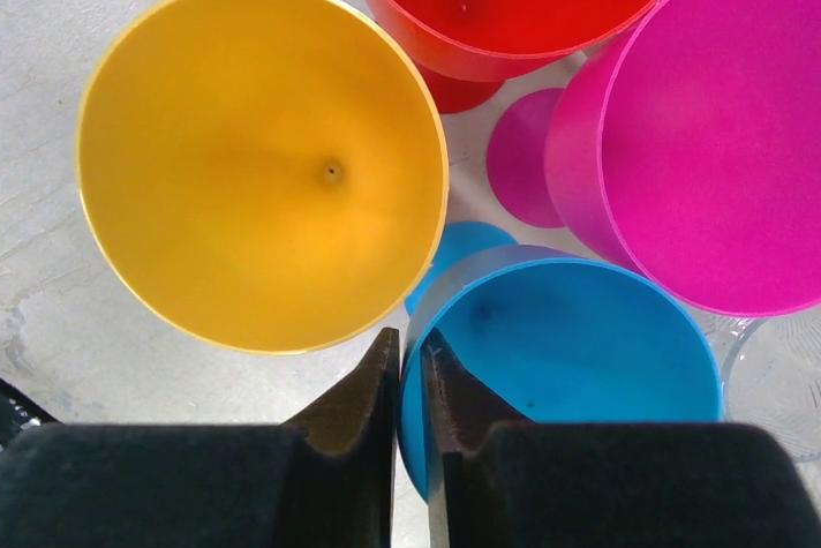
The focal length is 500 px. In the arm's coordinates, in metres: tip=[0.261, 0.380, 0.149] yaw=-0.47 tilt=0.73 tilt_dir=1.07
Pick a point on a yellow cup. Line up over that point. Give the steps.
Yellow cup: pixel (261, 147)
Going straight down, the gripper lands at: (405, 272)
Offset right in the image ≈ -0.054 m
Offset up in the image ≈ 0.060 m
Image right, in the arm's axes = (cos(yaw), sin(yaw)) = (cos(-0.47), sin(-0.47)) = (0.892, -0.453)
Image up, in the arm's axes = (-sin(yaw), cos(yaw)) = (0.453, 0.892)
Move = offset right × image right + offset up × image up = -0.054 × (0.892, -0.453) + 0.060 × (0.453, 0.892) = (-0.021, 0.078) m
New position = tip + move = (0.261, 0.380) + (-0.021, 0.078) = (0.240, 0.458) m
Distance to move = √((-0.021)² + 0.078²) = 0.081 m
Lined up to begin with (within 0.02 m)? 0.081 ≥ 0.02, so no
